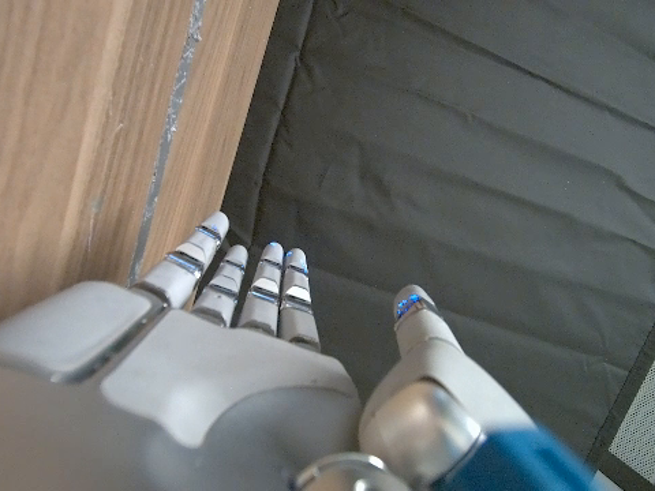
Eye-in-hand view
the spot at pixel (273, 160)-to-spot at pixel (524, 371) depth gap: 10.1 cm
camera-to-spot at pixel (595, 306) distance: 58.2 cm
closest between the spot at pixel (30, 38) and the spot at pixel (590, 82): the spot at pixel (30, 38)
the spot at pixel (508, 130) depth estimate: 52.2 cm
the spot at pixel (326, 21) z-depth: 46.6 cm
